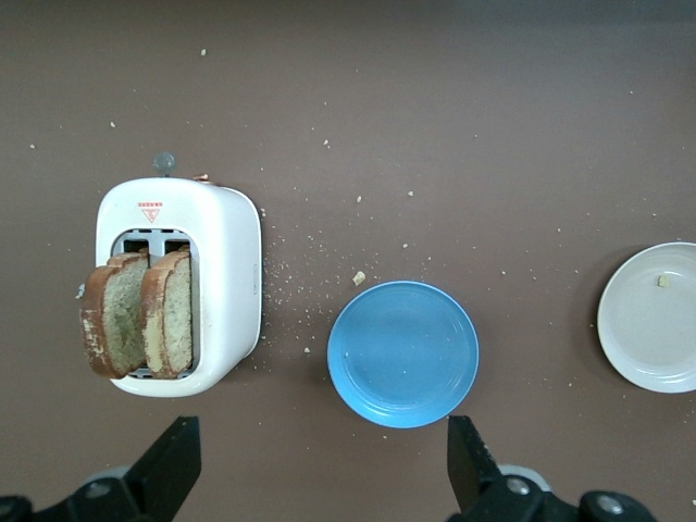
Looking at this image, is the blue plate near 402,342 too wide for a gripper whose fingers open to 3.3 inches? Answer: yep
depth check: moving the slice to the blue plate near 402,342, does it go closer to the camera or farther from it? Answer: farther
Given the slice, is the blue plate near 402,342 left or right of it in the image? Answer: right
